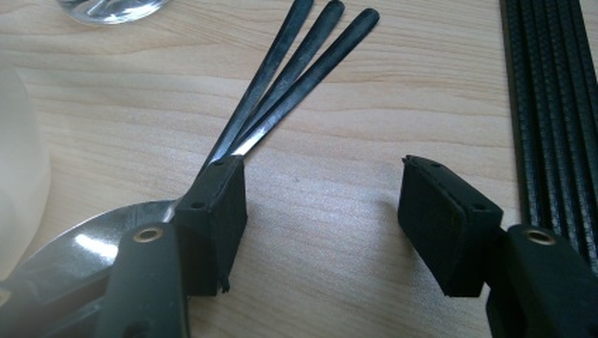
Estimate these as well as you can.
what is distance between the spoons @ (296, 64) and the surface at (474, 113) They're about 8.1 centimetres apart.
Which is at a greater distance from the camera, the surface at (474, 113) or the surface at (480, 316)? That would be the surface at (474, 113).
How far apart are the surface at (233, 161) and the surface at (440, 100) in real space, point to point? Straight line: 9.6 centimetres.
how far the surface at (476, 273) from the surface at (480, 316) Straight line: 3.6 centimetres.
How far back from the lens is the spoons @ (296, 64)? 14.3 centimetres from the camera.
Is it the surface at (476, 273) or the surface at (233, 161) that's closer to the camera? The surface at (476, 273) is nearer.
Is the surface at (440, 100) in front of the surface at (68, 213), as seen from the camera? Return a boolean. False
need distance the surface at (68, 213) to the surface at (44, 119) Close to 4.9 centimetres.
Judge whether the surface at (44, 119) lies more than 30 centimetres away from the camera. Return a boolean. False
